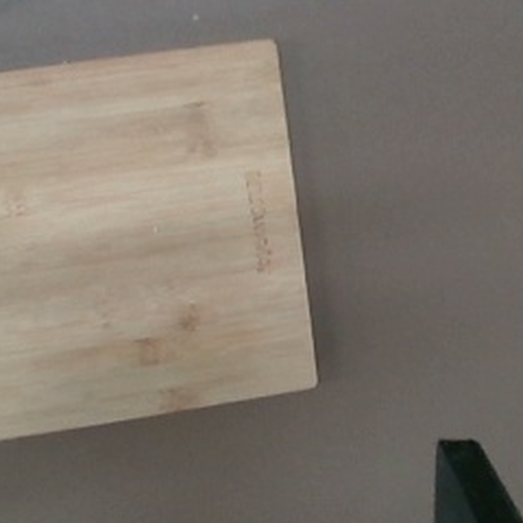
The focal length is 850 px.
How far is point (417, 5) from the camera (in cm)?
56.5
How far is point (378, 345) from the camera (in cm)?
58.8
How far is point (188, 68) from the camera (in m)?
0.543
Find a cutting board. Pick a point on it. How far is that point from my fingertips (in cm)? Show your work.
Where the fingertips would meet: at (189, 459), depth ≈ 16.4 cm
Cutting board: at (105, 240), depth ≈ 54.9 cm
Ahead = object depth − fingertip depth = 54.9 − 16.4 = 38.5 cm
Right of the fingertips ≈ -7.8 cm
Down from the fingertips ≈ 0.3 cm
Straight-line distance = √(ahead² + right² + down²) = √(38.5² + (-7.8)² + 0.3²) = 39.3 cm
